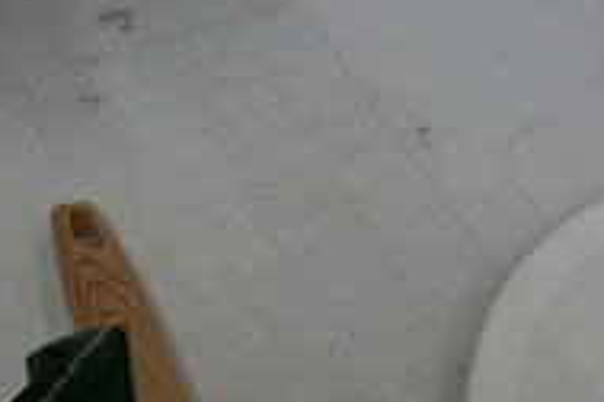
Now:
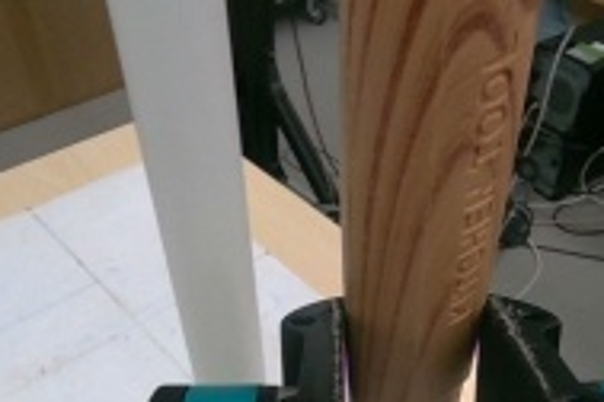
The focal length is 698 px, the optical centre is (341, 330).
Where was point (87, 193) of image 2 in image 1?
out of view
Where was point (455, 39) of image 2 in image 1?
moved
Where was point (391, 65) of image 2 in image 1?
moved
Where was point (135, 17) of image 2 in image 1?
out of view
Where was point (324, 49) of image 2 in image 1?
out of view
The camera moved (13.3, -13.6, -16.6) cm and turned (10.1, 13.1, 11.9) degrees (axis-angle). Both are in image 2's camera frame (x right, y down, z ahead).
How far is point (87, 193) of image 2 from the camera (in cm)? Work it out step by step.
Same point in image 1: out of view, so can't triangulate
Depth by eye ≈ 66.7 cm
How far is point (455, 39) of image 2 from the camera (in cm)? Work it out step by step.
Same point in image 1: it moved, so can't triangulate
Depth by eye ≈ 7.5 cm
